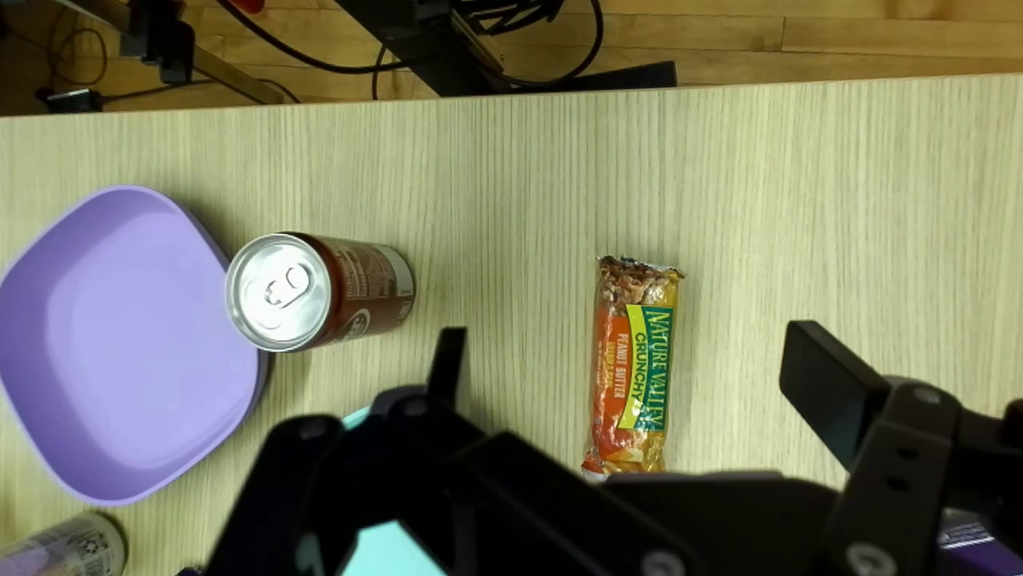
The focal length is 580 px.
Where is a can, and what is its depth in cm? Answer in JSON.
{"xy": [321, 289], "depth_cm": 26.4}
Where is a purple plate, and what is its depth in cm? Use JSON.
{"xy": [133, 373], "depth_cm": 40.2}
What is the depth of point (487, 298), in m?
0.354
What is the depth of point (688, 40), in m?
1.027
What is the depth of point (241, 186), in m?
0.388
